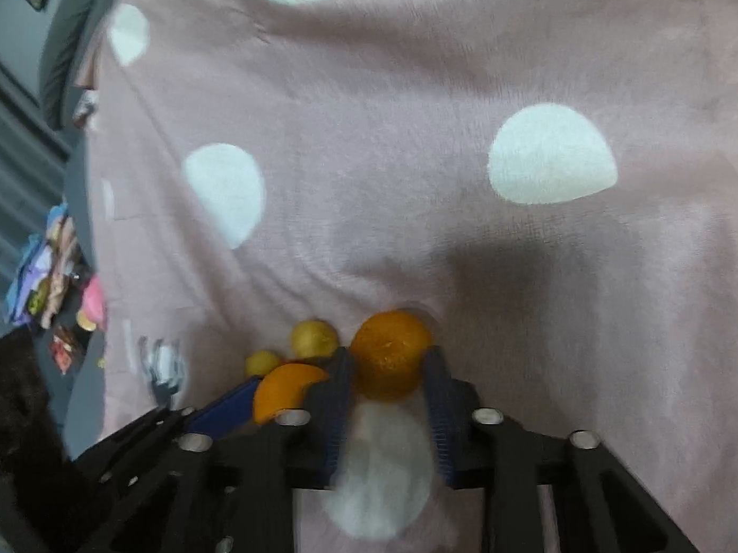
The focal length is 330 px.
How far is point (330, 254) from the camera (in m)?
0.19
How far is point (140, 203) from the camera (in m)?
0.23
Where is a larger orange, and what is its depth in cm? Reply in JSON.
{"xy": [389, 347], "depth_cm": 10.9}
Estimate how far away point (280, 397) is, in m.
0.11
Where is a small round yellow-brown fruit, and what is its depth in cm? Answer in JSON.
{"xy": [313, 339], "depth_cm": 16.7}
